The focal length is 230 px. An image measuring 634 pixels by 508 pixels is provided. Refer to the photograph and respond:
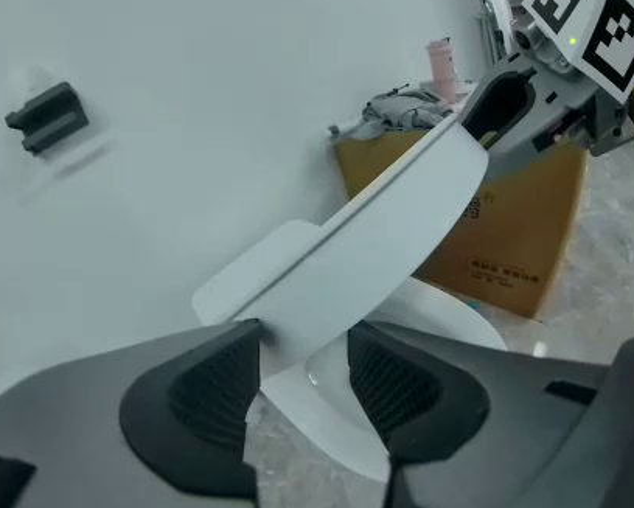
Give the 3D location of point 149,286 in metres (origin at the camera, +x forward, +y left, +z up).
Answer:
(0.624, 0.501, -0.116)

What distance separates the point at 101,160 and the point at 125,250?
25.4 centimetres

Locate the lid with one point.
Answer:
(383, 244)

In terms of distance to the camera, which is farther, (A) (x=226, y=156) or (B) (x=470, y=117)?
(A) (x=226, y=156)

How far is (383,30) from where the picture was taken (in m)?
0.850

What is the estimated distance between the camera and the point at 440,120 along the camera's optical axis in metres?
0.564

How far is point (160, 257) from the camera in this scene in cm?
61.9

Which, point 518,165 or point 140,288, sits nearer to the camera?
point 518,165

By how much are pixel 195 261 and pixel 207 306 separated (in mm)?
203

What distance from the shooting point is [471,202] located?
0.625 meters

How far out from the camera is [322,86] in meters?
0.758

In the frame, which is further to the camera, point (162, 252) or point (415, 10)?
point (415, 10)

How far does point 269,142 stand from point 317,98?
278 mm

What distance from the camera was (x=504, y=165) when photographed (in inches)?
6.25

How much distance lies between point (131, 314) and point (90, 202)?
14.05 inches

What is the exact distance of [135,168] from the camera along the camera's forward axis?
49.3 cm

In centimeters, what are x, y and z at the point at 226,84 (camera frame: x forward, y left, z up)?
(55.2, 27.2, 49.8)

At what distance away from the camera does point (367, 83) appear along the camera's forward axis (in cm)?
89.6
